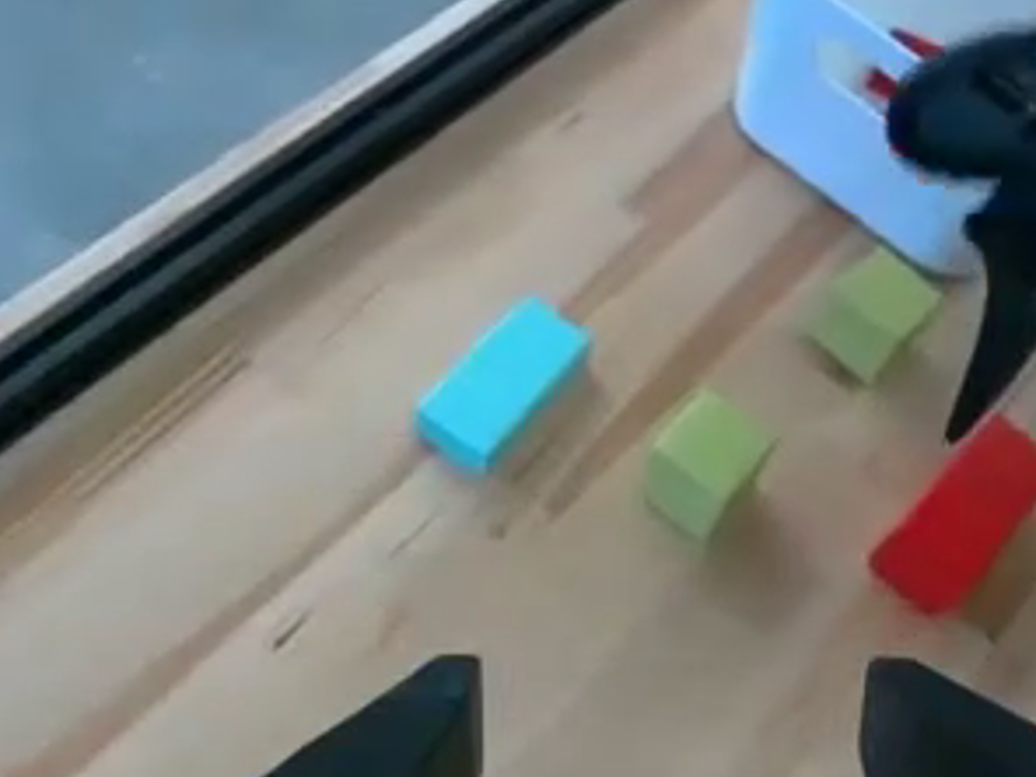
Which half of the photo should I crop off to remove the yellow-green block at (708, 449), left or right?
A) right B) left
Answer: A)
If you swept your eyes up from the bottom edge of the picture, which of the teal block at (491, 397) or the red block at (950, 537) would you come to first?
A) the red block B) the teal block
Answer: A)
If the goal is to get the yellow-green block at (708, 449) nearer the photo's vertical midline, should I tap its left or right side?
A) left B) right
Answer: B)
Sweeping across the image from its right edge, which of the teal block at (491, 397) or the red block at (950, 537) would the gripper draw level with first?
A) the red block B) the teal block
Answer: A)
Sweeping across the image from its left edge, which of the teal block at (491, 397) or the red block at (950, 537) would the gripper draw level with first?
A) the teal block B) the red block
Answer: A)
